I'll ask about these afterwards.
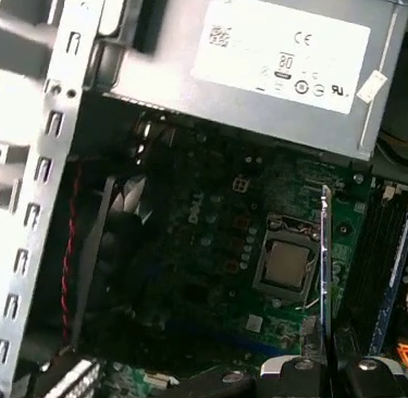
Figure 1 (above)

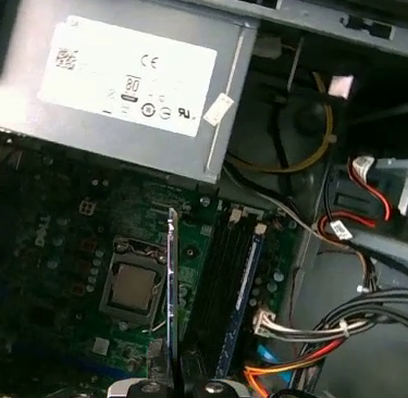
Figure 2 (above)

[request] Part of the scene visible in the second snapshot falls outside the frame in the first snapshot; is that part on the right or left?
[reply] right
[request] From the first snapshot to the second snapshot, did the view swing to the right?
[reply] yes
